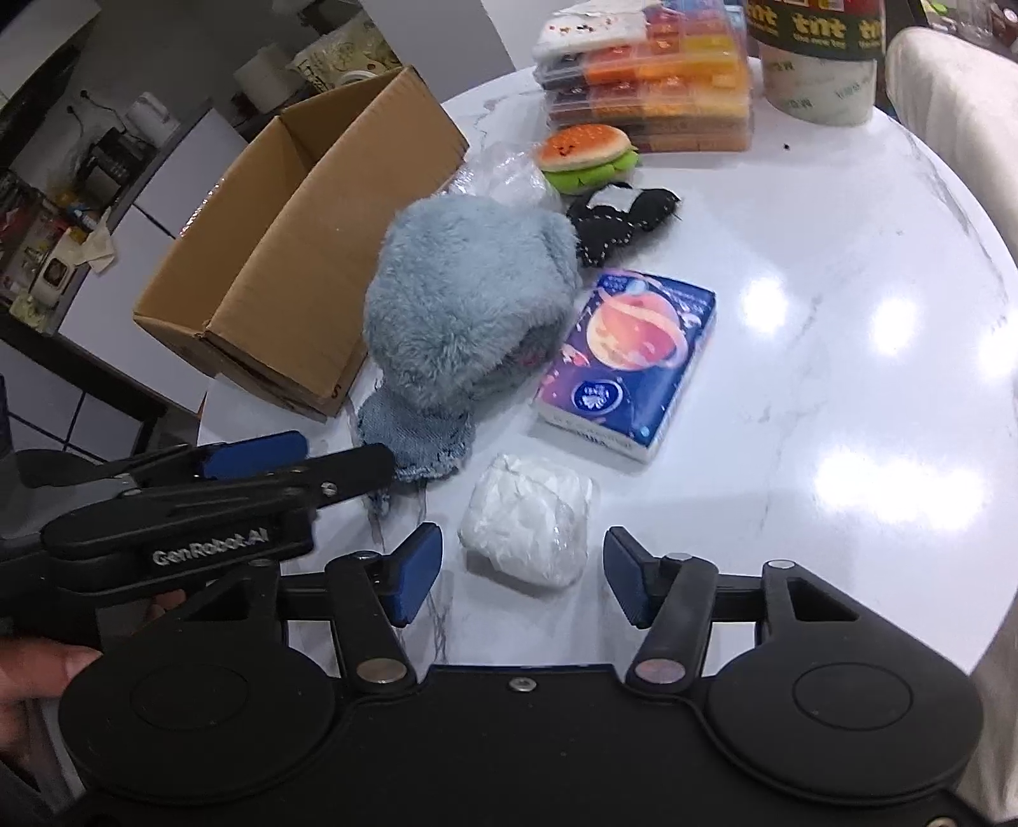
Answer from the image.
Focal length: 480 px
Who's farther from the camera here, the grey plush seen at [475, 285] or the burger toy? the burger toy
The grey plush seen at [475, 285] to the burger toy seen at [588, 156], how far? about 12.3 cm
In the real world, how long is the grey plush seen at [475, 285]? about 12.2 cm
